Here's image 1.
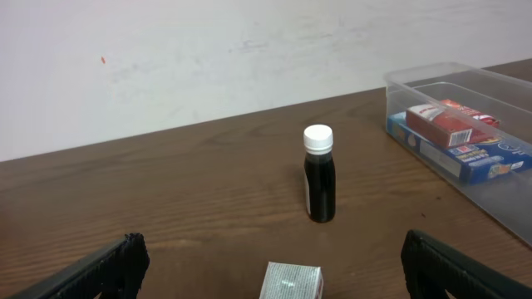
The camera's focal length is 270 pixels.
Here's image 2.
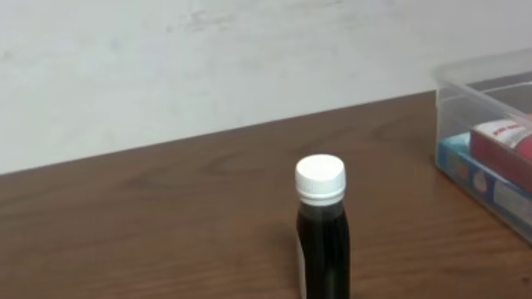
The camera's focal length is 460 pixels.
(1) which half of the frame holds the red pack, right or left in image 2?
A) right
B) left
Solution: A) right
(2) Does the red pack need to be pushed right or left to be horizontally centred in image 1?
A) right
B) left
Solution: B) left
